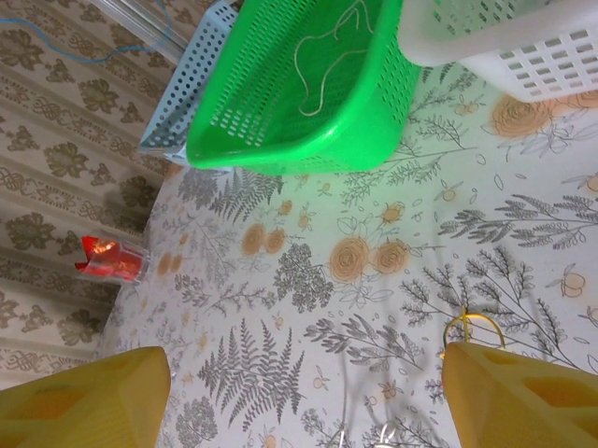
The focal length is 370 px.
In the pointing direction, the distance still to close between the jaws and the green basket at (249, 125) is 39.8 centimetres.
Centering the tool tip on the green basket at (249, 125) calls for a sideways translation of 6.3 centimetres to the left.
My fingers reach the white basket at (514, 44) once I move 9.7 centimetres to the right, 7.6 centimetres up and 11.5 centimetres forward.
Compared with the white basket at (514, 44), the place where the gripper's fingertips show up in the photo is lower.
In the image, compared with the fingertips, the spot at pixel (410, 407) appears lower.
